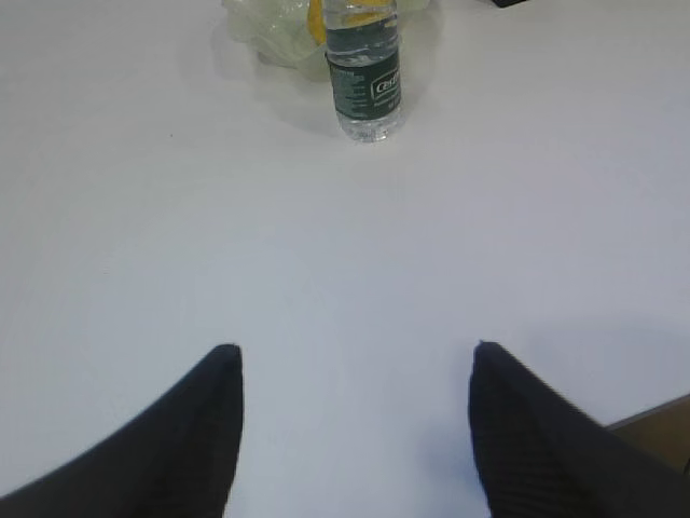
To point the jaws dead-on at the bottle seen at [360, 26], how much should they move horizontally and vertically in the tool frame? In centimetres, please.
The sideways and vertical offset from the gripper's axis to the bottle seen at [360, 26] is 0.6 cm to the right and 7.9 cm up.

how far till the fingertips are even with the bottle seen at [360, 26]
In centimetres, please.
Along where the gripper points, the separation between its tips and the bottle seen at [360, 26] is 32.9 cm.

